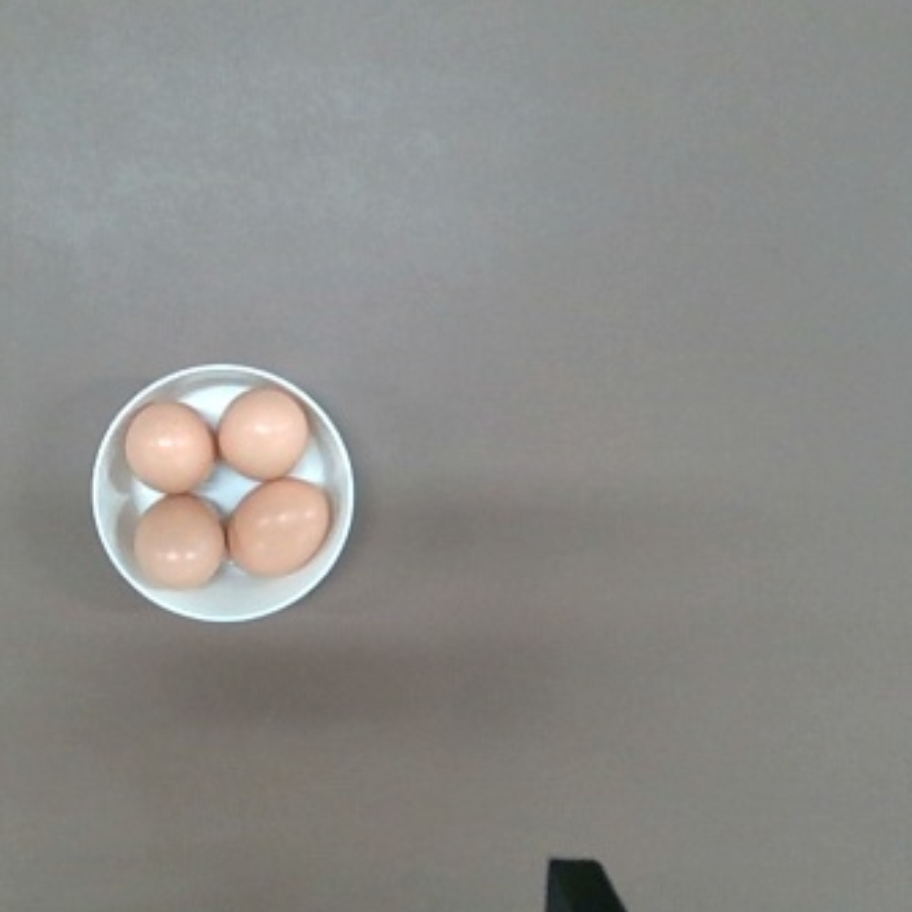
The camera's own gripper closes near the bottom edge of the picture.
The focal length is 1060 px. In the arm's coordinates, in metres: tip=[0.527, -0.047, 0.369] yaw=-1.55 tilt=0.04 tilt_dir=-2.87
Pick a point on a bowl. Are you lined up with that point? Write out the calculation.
Bowl: pixel (236, 598)
Spot straight below the gripper: (276, 516)
Gap right in the picture ~ -0.020 m
Gap up in the picture ~ -0.041 m
Picture right, in the arm's axes = (cos(yaw), sin(yaw)) = (cos(-1.55), sin(-1.55)) = (0.021, -1.000)
Picture up, in the arm's axes = (-sin(yaw), cos(yaw)) = (1.000, 0.021)
Move = gap right * picture right + gap up * picture up = -0.020 * (0.021, -1.000) + (-0.041) * (1.000, 0.021) = (-0.041, 0.019) m
Target = tip + move = (0.527, -0.047) + (-0.041, 0.019) = (0.486, -0.028) m
Distance to move = sqrt((-0.041)**2 + 0.019**2) = 0.045 m
Lined up (within 0.02 m)? 0.045 >= 0.02, so no
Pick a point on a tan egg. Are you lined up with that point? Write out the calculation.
Tan egg: pixel (280, 524)
Spot straight below the gripper: (276, 516)
Gap right in the picture ~ 0.002 m
Gap up in the picture ~ -0.004 m
Picture right, in the arm's axes = (cos(yaw), sin(yaw)) = (cos(-1.55), sin(-1.55)) = (0.021, -1.000)
Picture up, in the arm's axes = (-sin(yaw), cos(yaw)) = (1.000, 0.021)
Move = gap right * picture right + gap up * picture up = 0.002 * (0.021, -1.000) + (-0.004) * (1.000, 0.021) = (-0.004, -0.002) m
Target = tip + move = (0.527, -0.047) + (-0.004, -0.002) = (0.523, -0.049) m
Distance to move = sqrt((-0.004)**2 + (-0.002)**2) = 0.004 m
Lined up (within 0.02 m)? 0.004 < 0.02, so yes
